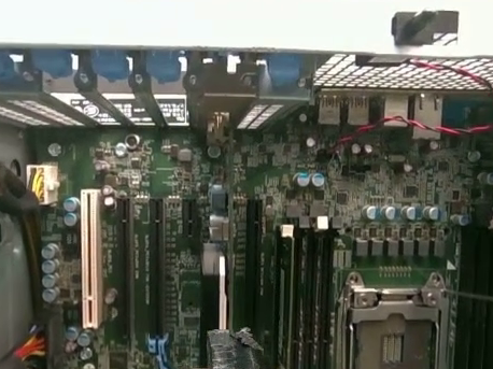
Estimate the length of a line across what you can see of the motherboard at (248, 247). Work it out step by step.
Real span ≈ 27.5 cm
Edge pixels: (42, 237), (460, 258)
Span in the image = sqrt((460 - 42)^2 + (258 - 237)^2) = 419 px
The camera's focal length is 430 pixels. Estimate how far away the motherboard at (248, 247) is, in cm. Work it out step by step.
Depth = focal length * real span / span in the image = 430 * 27.5 / 419 = 28.2 cm
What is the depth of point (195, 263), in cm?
27.4
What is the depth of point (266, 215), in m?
0.273
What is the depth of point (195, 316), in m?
0.277
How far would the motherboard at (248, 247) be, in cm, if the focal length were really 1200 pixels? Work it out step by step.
Depth = focal length * real span / span in the image = 1200 * 27.5 / 419 = 78.8 cm
